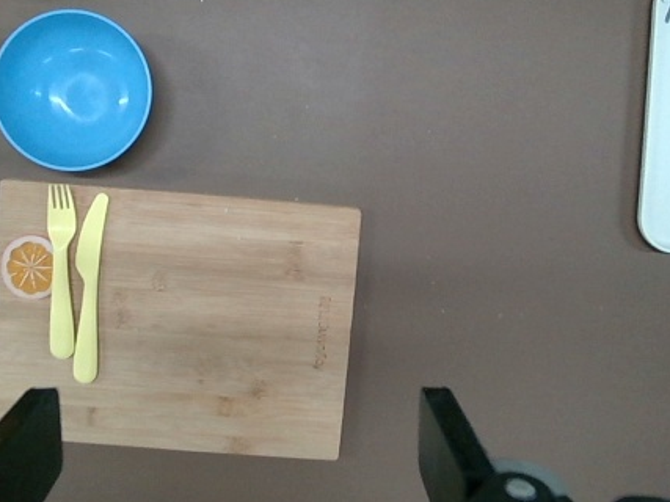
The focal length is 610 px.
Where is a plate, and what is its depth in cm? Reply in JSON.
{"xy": [71, 85], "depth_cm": 55.1}
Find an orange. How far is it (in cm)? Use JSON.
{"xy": [29, 254], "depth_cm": 55.0}
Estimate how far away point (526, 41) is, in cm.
57.3
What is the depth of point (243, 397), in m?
0.56
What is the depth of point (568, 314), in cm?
58.0
